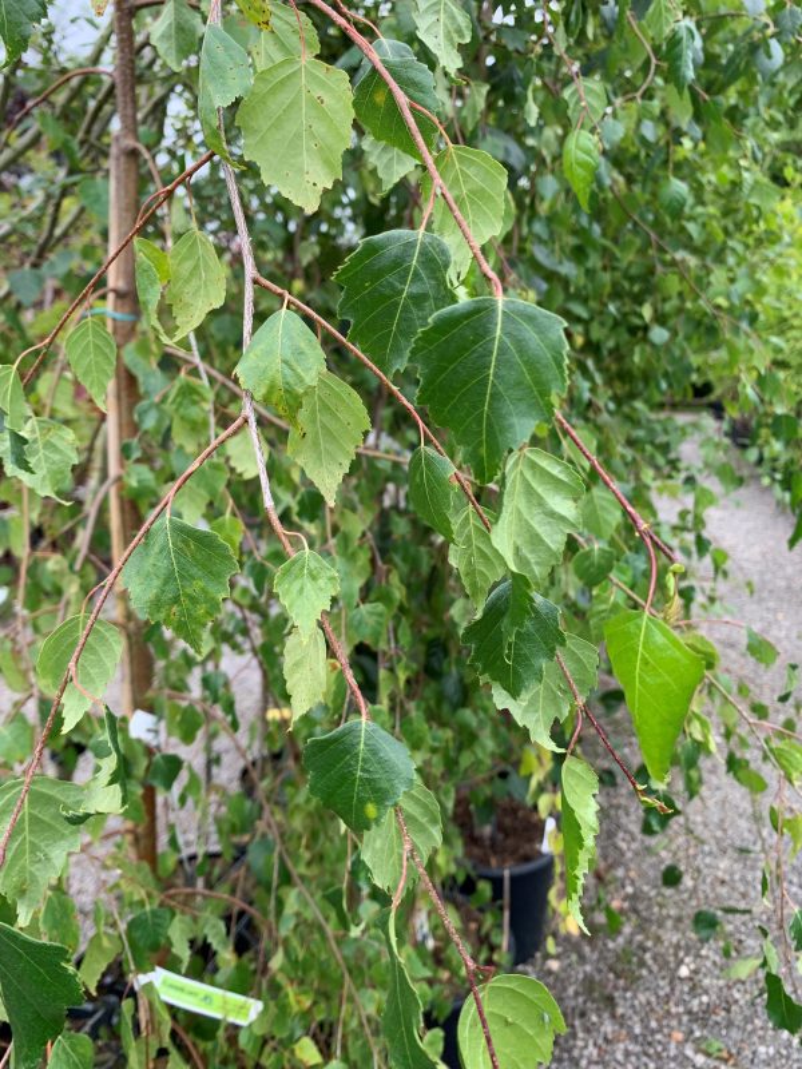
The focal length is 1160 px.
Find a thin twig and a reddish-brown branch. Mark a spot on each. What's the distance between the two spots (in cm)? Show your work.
Thin twig: pixel (107, 265), depth ≈ 43.8 cm
Reddish-brown branch: pixel (380, 378), depth ≈ 40.8 cm
Gap across the image ≈ 11.4 cm
Depth gap = 43.8 − 40.8 = 3.0 cm
Straight-line distance = √(gap across the image² + depth gap²) = √(11.4² + 3.0²) = 11.8 cm
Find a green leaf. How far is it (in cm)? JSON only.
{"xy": [491, 374], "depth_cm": 37.1}
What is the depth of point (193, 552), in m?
0.416
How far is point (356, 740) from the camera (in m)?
0.411
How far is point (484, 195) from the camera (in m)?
0.439
